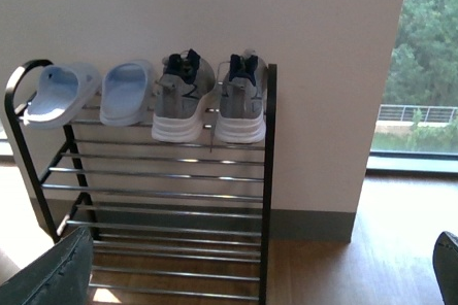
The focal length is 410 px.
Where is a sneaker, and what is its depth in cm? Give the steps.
Position in the image: (185, 82)
Opposite edges: (171, 141), (194, 51)
Size in the image = √((194 − 171)² + (141 − 51)²) = 93 px
Actual size ≈ 16.5 cm
Distance = focal length × actual size ÷ size in the image = 410 × 16.5 ÷ 93 = 72.7 cm
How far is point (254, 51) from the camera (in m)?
0.819
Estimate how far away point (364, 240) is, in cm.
114.3
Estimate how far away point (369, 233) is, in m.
1.164
